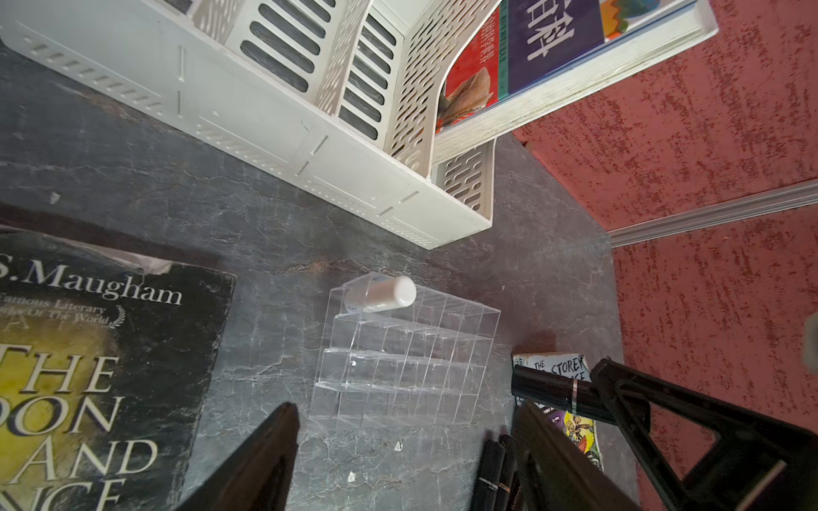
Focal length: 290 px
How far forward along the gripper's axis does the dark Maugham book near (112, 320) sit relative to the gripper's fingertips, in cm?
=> I'd say 6 cm.
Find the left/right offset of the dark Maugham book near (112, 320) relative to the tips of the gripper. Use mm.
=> 155 mm to the left to line up with the dark Maugham book near (112, 320).
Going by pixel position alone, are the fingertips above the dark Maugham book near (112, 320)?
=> No.
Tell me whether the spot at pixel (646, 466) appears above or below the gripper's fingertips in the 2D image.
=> In the 2D image, the spot at pixel (646, 466) is below the gripper's fingertips.
